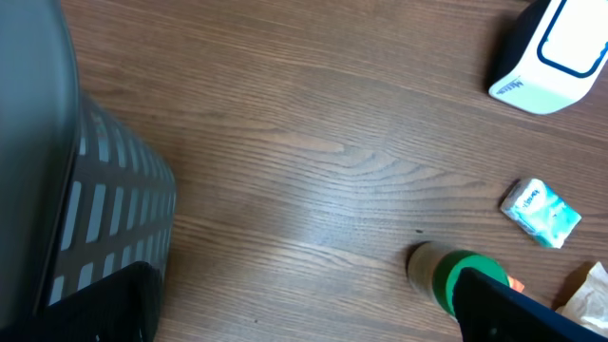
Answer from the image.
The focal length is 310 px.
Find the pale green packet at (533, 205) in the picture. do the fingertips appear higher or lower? lower
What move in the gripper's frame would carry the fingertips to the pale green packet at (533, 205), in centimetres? right by 27.1, down by 12.3 and forward by 23.8
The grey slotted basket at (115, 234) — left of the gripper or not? yes
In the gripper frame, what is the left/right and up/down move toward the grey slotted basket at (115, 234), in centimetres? left by 10.5 and down by 3.4
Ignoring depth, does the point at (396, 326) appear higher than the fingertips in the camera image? no
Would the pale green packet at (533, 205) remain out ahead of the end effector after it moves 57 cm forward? no
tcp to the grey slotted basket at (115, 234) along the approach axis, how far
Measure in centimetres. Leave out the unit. 6.7
